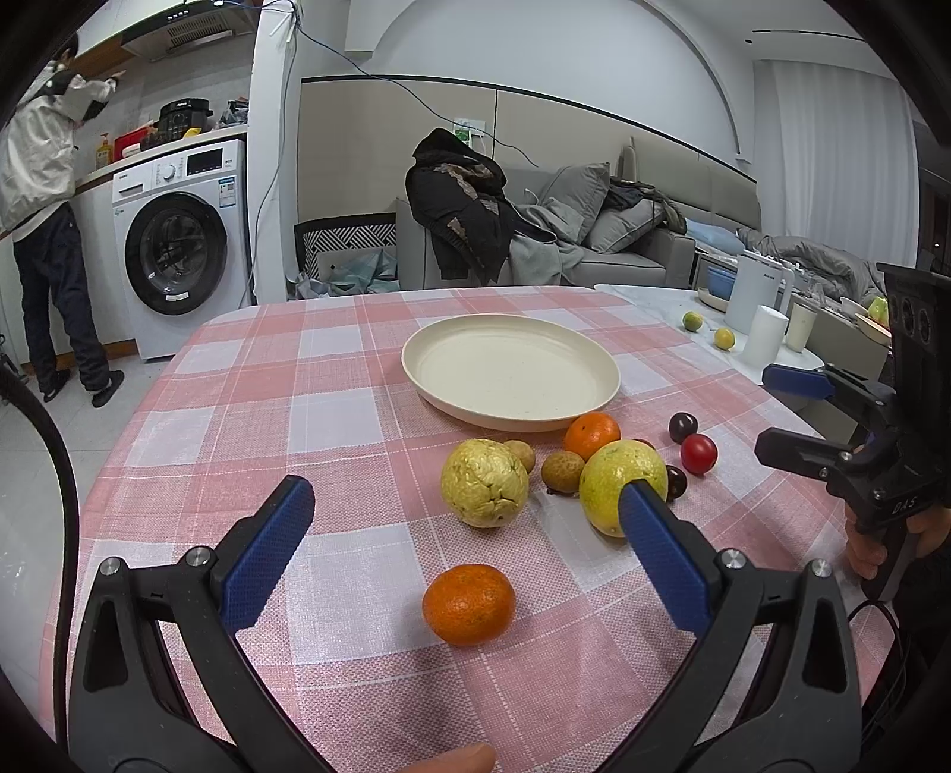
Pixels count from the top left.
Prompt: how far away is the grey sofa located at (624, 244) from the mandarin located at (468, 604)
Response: Around 70.3 inches.

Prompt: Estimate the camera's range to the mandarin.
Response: Around 4.7 inches.

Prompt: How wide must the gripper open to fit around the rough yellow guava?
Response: Around 1.8 inches.

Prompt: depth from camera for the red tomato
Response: Around 8.6 inches.

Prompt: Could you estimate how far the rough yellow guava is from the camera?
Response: Around 6.7 inches.

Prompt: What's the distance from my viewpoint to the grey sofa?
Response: Around 61.8 inches.

